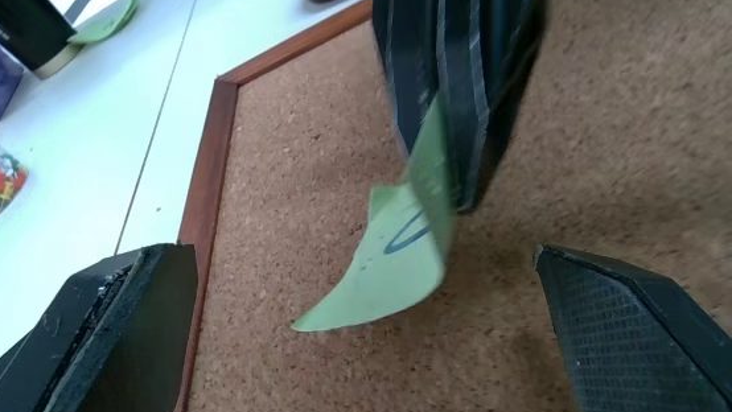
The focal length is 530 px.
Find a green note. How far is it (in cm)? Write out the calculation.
Pixel: (102, 28)
Opposite edges: (76, 43), (138, 4)
Size in pixels = sqrt((138 - 76)^2 + (43 - 4)^2) = 73 px
True size ≈ 7.6 cm
Depth = focal length * true size / size in pixels = 530 * 7.6 / 73 = 55.2 cm
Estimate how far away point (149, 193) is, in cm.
27.4
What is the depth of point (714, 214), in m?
0.110
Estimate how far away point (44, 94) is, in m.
0.523
